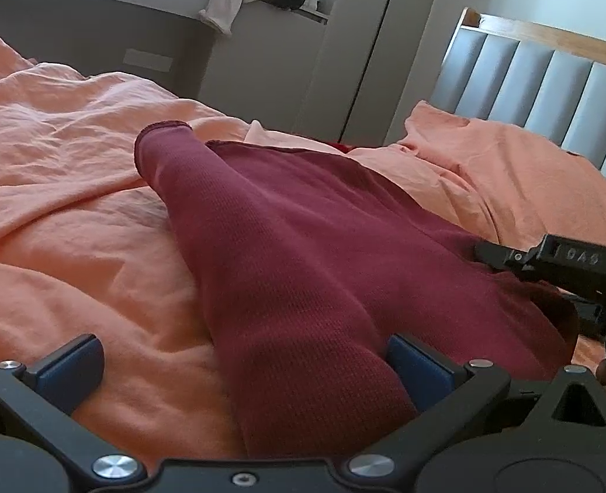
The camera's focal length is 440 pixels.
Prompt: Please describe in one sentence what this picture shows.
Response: The picture shows a maroon piece of fabric lying on a bed with peach-coloured bedding, with dark robotic gripper parts visible at the bottom and right edges.

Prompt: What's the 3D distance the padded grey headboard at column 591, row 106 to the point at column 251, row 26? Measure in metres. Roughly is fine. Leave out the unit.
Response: 1.3

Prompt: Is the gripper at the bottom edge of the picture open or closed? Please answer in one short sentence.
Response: The gripper is open.

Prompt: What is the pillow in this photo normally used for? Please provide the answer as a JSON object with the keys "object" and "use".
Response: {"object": "pillow", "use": "supporting the head while sleeping or resting"}

